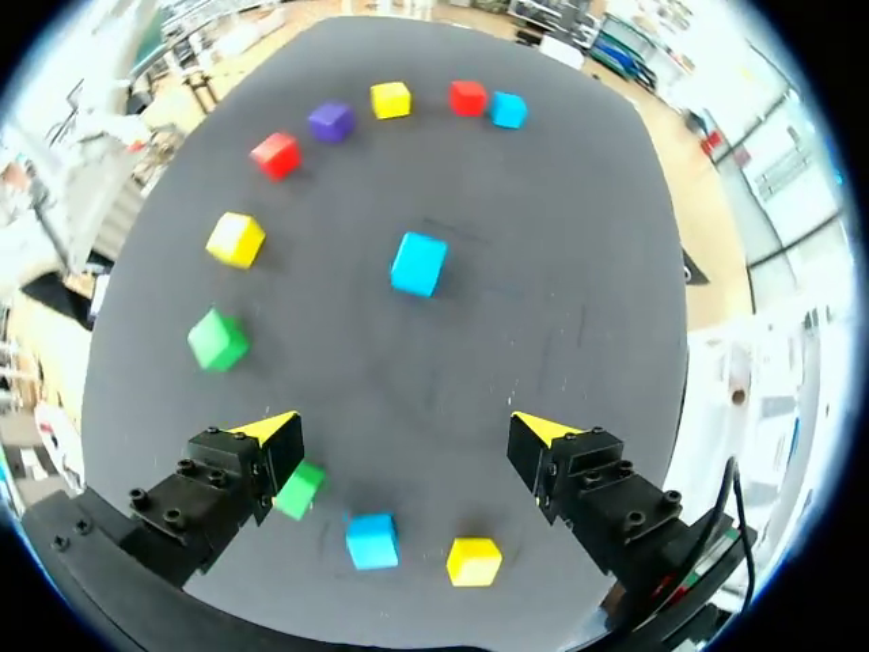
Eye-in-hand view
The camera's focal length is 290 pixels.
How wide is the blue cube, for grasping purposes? 0.031 m
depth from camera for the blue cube 0.185 m
